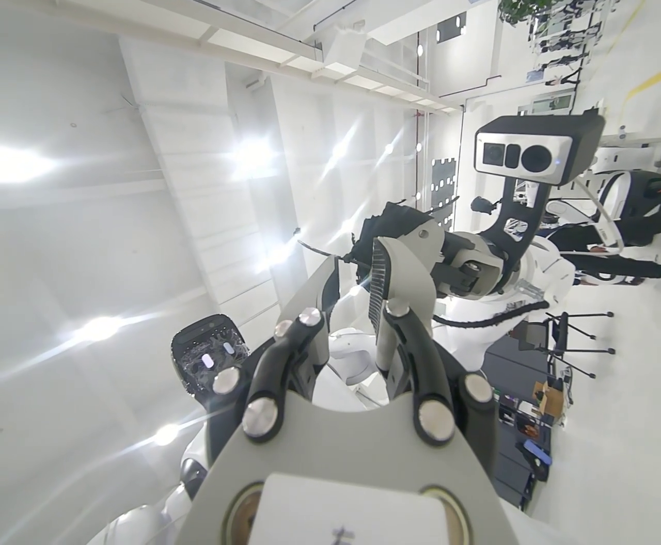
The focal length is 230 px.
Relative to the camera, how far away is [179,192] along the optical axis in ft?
7.602

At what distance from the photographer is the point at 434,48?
564.0cm

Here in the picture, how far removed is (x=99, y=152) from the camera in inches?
80.62

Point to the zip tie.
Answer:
(319, 251)

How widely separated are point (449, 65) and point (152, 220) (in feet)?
22.776

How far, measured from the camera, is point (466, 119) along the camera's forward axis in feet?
19.400

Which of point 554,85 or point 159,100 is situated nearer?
point 159,100

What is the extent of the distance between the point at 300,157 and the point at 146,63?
5.959 feet

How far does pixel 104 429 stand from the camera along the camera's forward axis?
2347 millimetres

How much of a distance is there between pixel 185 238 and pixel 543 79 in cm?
722.4

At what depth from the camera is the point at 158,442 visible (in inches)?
105.04

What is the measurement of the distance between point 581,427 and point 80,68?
508.1 cm

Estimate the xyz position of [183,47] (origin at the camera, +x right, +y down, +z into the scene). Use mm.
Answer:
(-1408, -1754, 1940)

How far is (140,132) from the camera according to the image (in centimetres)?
224.2

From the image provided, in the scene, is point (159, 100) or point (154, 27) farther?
point (159, 100)

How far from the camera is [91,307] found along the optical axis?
2.072m

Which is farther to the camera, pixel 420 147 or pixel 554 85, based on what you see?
pixel 420 147

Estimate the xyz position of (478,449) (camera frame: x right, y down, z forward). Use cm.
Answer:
(3.5, 5.3, 6.3)
